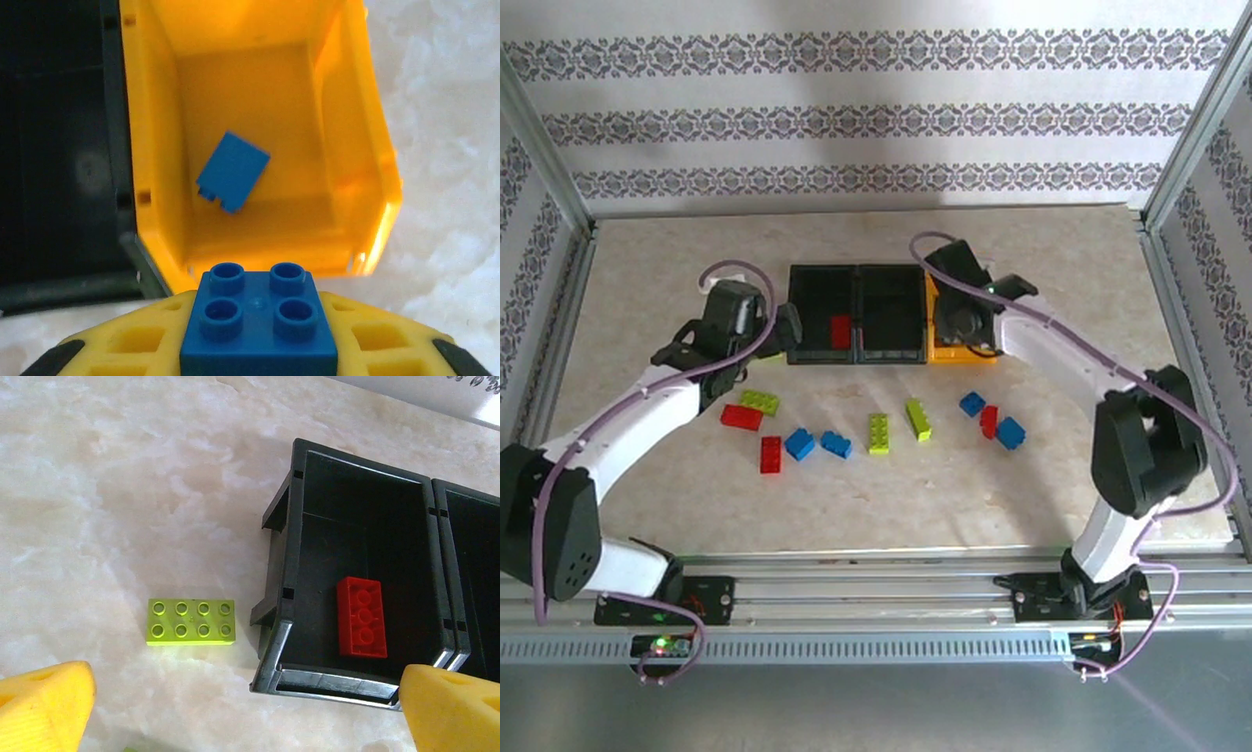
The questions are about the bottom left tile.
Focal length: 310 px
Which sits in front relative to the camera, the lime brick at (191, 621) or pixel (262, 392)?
lime brick at (191, 621)
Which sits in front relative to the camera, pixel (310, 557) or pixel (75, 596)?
pixel (75, 596)
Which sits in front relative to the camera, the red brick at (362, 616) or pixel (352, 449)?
red brick at (362, 616)
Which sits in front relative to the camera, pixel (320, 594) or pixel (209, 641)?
pixel (209, 641)
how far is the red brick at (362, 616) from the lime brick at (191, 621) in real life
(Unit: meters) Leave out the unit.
0.140
